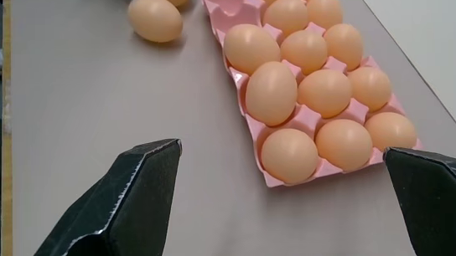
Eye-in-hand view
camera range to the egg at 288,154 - 22.3 centimeters
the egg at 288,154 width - 4.0 centimeters
